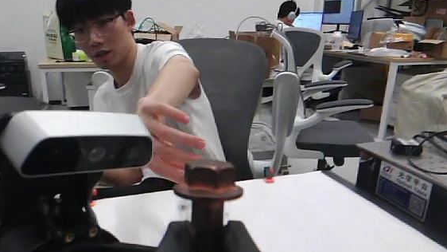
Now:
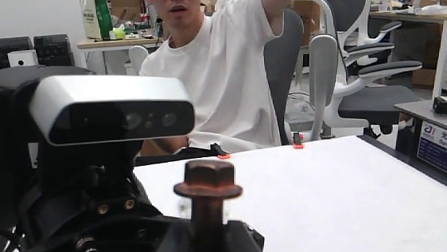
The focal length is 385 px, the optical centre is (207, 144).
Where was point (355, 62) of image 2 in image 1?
[310, 96]
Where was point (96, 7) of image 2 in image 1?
[60, 28]
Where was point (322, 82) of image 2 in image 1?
[284, 116]
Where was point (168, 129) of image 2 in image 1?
moved
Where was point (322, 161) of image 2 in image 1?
[291, 196]
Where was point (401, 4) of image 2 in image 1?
[352, 44]
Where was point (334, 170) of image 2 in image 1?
[303, 205]
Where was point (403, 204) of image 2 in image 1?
[368, 240]
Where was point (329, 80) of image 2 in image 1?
[291, 115]
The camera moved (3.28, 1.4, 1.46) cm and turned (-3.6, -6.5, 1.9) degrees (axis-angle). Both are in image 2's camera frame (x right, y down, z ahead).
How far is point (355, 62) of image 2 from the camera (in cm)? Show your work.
In image 1: (310, 96)
Lens distortion: small
Corrected for the turn = (310, 96) rotated by (3.6, 6.5, -1.9) degrees = (358, 65)
Disparity in x = 358 - 355 = 3 px, too small to triangulate
Depth ≈ 273.2 cm
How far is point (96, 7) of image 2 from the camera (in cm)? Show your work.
In image 1: (60, 28)
Lens distortion: small
Corrected for the turn = (60, 28) rotated by (3.6, 6.5, -1.9) degrees = (102, 10)
Disparity in x = 102 - 96 = 6 px, too small to triangulate
Depth ≈ 275.3 cm
